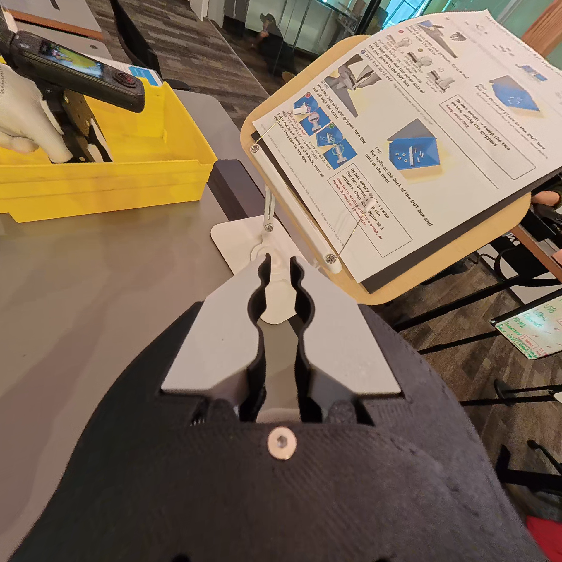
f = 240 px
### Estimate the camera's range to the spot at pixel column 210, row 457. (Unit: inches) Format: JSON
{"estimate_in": 1.9}

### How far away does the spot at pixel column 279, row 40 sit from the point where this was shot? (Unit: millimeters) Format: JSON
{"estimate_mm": 4001}

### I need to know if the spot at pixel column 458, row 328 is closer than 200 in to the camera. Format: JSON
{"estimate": true}

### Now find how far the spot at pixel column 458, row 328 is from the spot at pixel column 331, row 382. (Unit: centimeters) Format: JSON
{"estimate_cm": 315.5}

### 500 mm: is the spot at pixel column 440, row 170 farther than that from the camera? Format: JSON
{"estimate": false}

